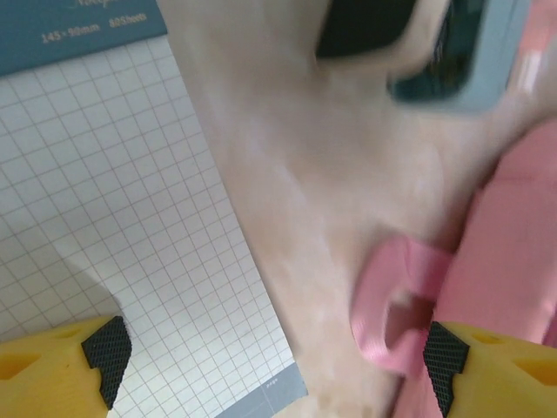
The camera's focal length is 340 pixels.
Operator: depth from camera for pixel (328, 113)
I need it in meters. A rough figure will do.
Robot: I'd estimate 0.13 meters.
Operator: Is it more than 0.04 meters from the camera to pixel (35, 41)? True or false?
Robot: true
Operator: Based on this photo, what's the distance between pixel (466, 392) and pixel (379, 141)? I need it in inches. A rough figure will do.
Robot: I'd say 4 inches.
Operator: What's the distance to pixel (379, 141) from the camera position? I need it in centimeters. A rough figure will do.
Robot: Roughly 14 centimeters from the viewpoint.
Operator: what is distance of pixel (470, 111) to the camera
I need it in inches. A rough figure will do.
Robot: Close to 5 inches.
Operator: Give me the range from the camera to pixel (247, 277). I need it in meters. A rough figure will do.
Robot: It's about 0.12 meters away.
